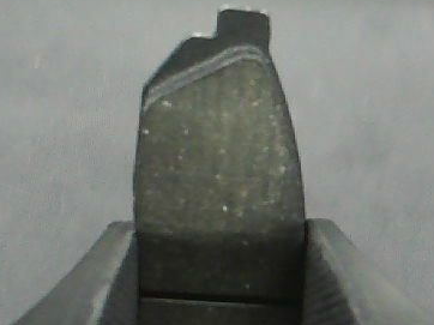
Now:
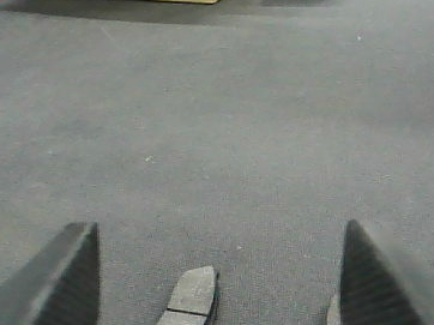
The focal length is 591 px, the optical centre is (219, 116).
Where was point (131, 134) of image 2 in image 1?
[16, 33]
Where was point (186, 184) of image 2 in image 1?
[83, 87]
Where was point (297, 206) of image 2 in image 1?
hidden
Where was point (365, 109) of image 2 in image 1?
out of view
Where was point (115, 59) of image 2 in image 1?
out of view
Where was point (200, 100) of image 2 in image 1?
out of view
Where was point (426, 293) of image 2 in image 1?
on the gripper
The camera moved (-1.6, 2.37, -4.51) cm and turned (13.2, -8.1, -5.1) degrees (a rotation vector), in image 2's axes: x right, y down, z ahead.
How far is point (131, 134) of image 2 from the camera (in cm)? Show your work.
In image 1: (16, 33)
Lens distortion: small
Corrected for the turn = (16, 33) rotated by (-13.2, 8.1, 5.1) degrees = (109, 157)
Disparity in y = 157 - 134 = 23 px
Pixels from centre = 157 - 116 = 41 px
Depth = (focal length × move down - pixels from centre × move ahead) / disparity = (591 × 2.37 - 41 × (-4.51)) / 23 = (1400.67 - (-184.91)) / 23 = 1585.58 / 23 = 68.9 cm
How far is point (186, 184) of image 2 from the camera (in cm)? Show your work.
In image 1: (83, 87)
Lens distortion: small
Corrected for the turn = (83, 87) rotated by (-13.2, 8.1, 5.1) degrees = (165, 215)
Disparity in y = 215 - 184 = 31 px
Pixels from centre = 215 - 116 = 99 px
Depth = (focal length × move down - pixels from centre × move ahead) / disparity = (591 × 2.37 - 99 × (-4.51)) / 31 = (1400.67 - (-446.49)) / 31 = 1847.16 / 31 = 59.6 cm
